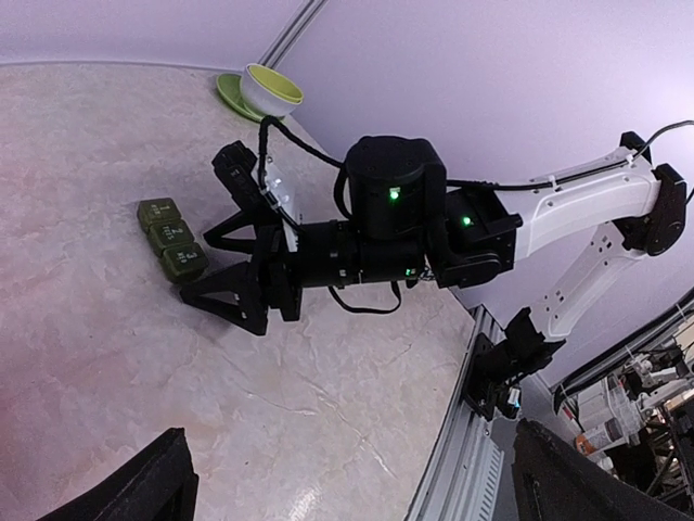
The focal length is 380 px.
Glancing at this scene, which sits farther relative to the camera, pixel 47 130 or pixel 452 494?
pixel 452 494

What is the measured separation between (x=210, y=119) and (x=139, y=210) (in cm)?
27.4

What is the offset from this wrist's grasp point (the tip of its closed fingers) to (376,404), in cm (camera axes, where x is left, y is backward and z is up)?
(-3.0, -31.2, -10.8)

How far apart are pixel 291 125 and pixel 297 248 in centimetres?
49.9

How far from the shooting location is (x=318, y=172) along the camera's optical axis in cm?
66.9

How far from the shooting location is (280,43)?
2.540 ft

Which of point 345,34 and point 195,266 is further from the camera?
point 345,34

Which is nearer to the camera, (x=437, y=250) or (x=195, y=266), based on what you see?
(x=437, y=250)

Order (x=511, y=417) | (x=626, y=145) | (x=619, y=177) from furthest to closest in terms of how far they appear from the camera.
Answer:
(x=511, y=417)
(x=626, y=145)
(x=619, y=177)

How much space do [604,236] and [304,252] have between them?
38.1 cm

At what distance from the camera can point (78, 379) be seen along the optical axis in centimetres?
21.7

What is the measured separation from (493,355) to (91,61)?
2.634 feet

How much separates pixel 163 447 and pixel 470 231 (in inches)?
10.66

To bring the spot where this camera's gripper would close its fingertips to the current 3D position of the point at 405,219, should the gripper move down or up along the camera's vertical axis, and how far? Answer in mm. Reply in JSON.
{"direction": "up", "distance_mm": 81}

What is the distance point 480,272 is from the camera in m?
0.303

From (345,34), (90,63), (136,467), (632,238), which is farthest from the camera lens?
(345,34)

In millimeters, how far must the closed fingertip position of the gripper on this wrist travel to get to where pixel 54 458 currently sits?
219

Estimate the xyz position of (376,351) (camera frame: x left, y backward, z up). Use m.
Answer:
(-0.035, -0.465, -0.111)

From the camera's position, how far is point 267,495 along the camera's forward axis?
0.259 m

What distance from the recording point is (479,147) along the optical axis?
70.3 centimetres

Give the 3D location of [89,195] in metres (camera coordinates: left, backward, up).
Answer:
(0.254, -0.313, 0.064)

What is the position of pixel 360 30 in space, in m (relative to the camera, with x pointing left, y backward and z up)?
(-0.026, -0.718, 0.491)

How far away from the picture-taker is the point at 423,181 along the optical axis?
0.263 meters

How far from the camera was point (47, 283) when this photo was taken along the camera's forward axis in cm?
23.8

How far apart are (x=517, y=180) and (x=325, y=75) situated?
46.8 centimetres

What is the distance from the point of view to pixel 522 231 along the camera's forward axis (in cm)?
30.5

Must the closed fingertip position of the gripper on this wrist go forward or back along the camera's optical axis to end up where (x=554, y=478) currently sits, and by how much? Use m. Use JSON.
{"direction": "back", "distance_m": 0.023}
